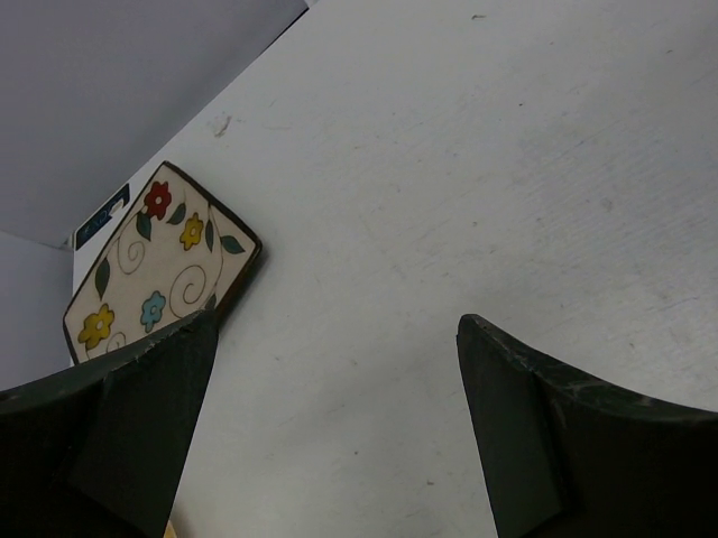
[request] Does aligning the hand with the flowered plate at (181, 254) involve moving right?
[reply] No.
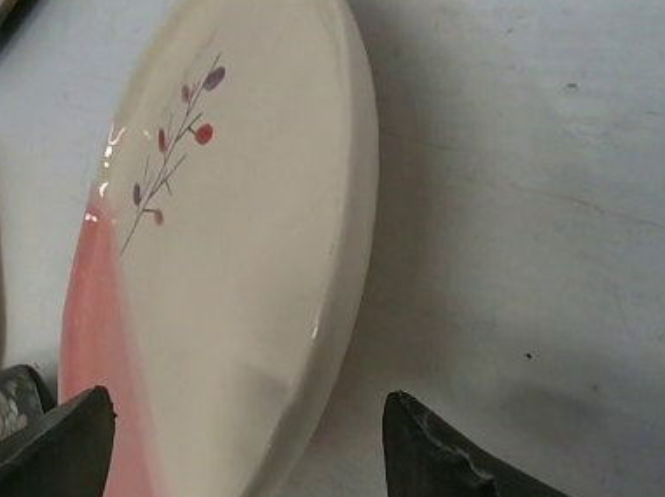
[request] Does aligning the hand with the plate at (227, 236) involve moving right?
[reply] No.
